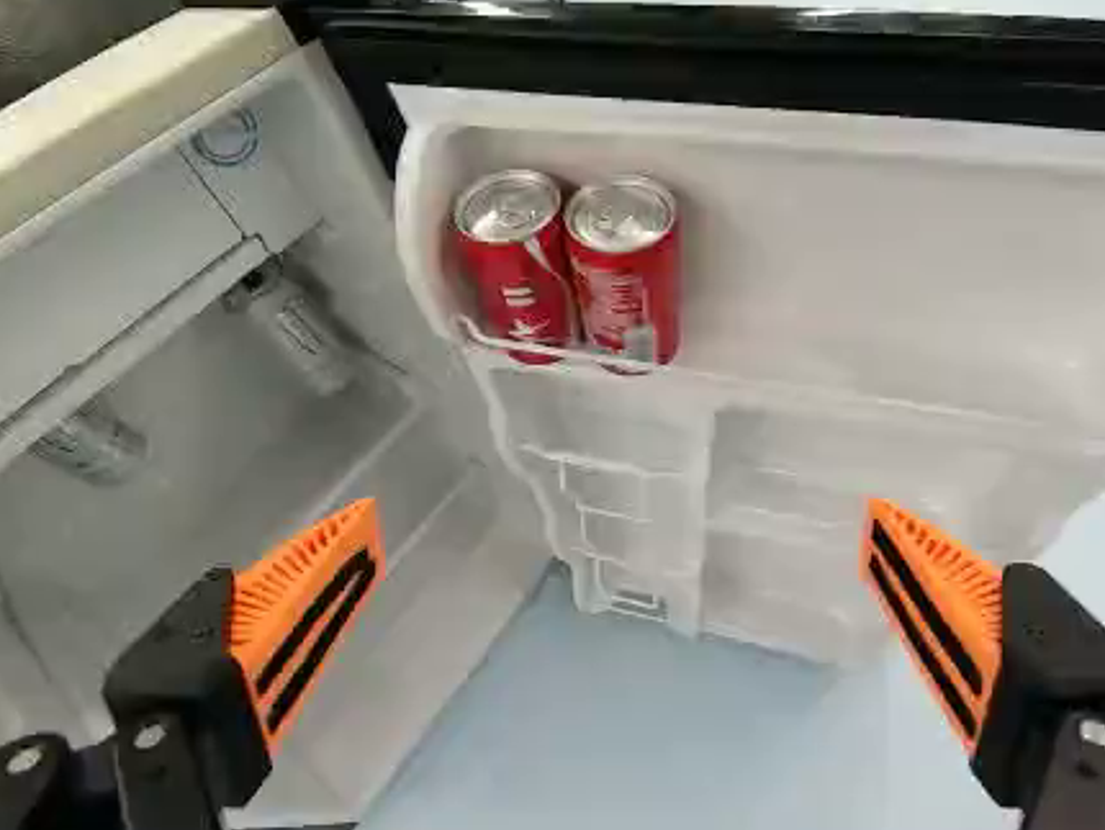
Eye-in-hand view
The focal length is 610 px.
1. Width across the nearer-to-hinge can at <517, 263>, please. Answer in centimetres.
~5.3 cm
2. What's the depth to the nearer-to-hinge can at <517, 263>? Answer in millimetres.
~300 mm
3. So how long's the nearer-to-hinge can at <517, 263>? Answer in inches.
~3.6 in
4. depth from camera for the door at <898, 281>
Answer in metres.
~0.314 m
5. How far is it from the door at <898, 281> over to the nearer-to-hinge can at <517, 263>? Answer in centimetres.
~19.3 cm
